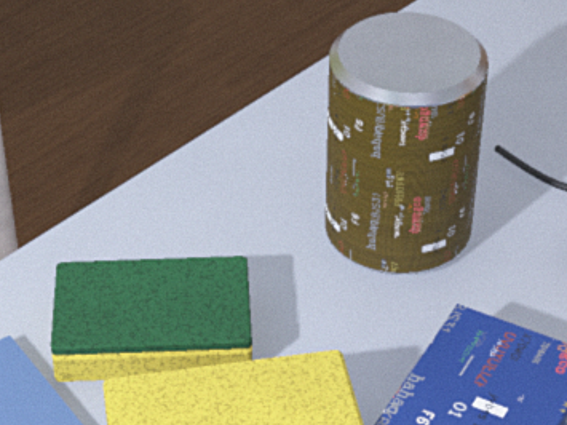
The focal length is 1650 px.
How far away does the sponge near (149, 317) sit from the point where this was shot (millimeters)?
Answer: 755 millimetres
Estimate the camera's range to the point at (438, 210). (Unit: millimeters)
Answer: 786 millimetres
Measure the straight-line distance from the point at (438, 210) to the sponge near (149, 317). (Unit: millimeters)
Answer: 147 millimetres
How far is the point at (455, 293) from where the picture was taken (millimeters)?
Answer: 803 millimetres
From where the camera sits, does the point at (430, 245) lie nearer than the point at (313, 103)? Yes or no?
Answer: yes
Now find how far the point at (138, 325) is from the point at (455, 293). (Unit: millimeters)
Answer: 160 millimetres
